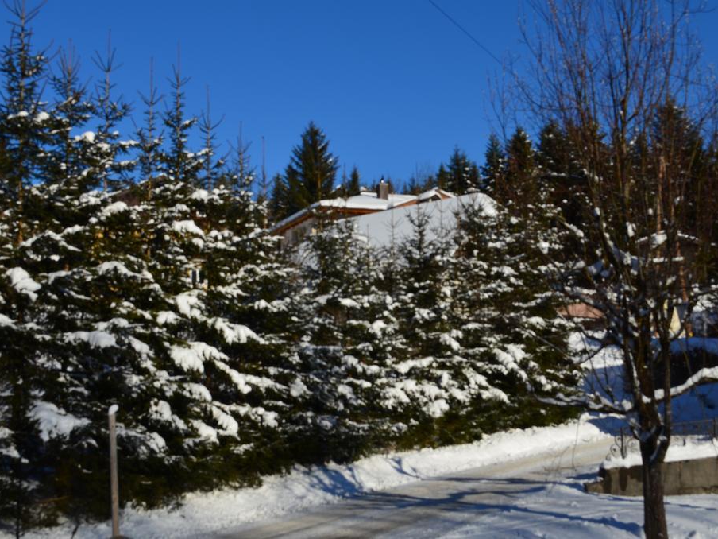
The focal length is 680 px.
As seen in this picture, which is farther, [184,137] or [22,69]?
[184,137]

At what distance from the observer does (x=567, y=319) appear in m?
8.40

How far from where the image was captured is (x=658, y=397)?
26.3ft

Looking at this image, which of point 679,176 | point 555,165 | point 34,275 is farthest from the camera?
point 34,275

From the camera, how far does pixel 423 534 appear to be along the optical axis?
441 inches

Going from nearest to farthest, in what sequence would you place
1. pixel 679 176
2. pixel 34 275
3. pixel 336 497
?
pixel 679 176 → pixel 34 275 → pixel 336 497

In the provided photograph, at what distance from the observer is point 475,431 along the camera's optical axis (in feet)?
72.9

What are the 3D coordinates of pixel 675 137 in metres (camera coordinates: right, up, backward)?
(3.43, 1.43, -7.52)

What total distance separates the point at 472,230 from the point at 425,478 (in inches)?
410

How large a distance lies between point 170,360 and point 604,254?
8873mm

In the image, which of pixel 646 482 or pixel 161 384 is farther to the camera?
pixel 161 384

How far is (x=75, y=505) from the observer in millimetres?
11479

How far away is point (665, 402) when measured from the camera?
25.3 feet

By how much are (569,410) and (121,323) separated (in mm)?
18243

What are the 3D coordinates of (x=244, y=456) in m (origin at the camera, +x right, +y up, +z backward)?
(-2.41, -3.92, -14.30)

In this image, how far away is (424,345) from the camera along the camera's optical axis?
72.0 feet

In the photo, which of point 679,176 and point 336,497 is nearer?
point 679,176

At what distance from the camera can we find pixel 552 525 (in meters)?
10.7

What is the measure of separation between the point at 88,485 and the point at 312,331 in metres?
7.39

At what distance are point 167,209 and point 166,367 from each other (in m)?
3.53

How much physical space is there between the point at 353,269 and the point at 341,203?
6.88 meters

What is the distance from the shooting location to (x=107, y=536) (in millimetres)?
11069

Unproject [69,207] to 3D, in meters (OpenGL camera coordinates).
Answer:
(-5.34, 1.15, -12.47)
